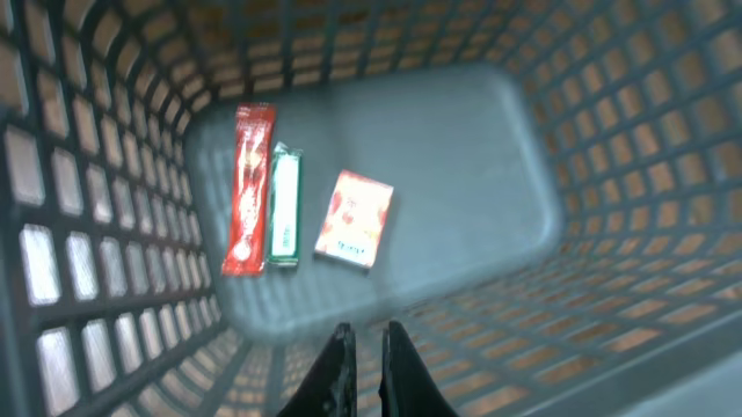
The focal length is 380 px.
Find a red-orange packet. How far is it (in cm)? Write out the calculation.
Position in the image: (256, 115)
Edges: (233, 188), (265, 191)
Apparent size = √((265 − 233)² + (191 − 188)²) = 32 px
Actual size ≈ 2.6 cm
Depth = focal length × actual size / apparent size = 380 × 2.6 / 32 = 30.9 cm
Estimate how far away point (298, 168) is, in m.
0.32
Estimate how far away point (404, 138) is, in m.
0.38
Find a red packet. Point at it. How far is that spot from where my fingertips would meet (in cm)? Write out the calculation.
Where the fingertips would meet: at (368, 342), depth ≈ 9.5 cm
Red packet: at (349, 239), depth ≈ 31.4 cm
Ahead = object depth − fingertip depth = 31.4 − 9.5 = 21.9 cm
Right of the fingertips ≈ -1.8 cm
Down from the fingertips ≈ -0.9 cm
Total distance = √(ahead² + right² + down²) = √(21.9² + (-1.8)² + (-0.9)²) = 22.0 cm
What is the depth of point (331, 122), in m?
0.36
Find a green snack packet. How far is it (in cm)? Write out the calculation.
Position in the image: (284, 225)
Edges: (282, 265), (287, 147)
Apparent size = √((287 − 282)² + (265 − 147)²) = 118 px
Actual size ≈ 10.1 cm
Depth = focal length × actual size / apparent size = 380 × 10.1 / 118 = 32.5 cm
